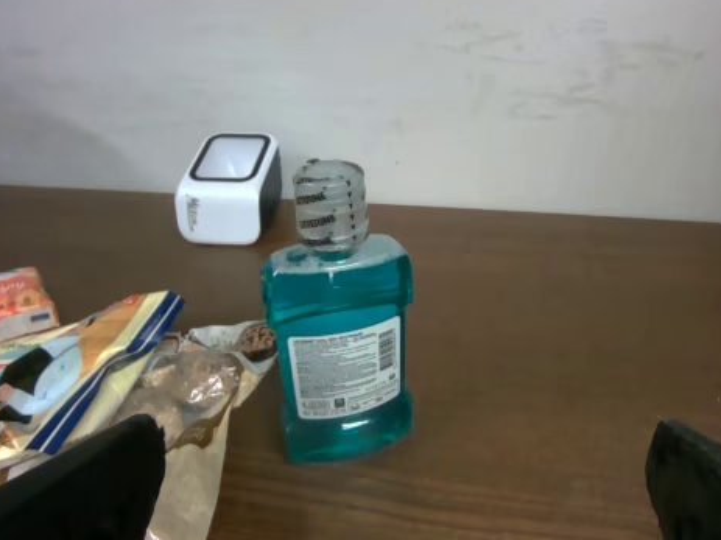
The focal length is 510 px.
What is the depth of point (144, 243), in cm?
53.7
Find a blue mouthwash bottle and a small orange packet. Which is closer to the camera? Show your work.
Blue mouthwash bottle: at (337, 277), depth ~ 23.8 cm
Small orange packet: at (11, 307), depth ~ 38.1 cm
Depths: 23.8 < 38.1
Answer: blue mouthwash bottle
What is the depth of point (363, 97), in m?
0.58
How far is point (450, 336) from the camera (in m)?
0.40
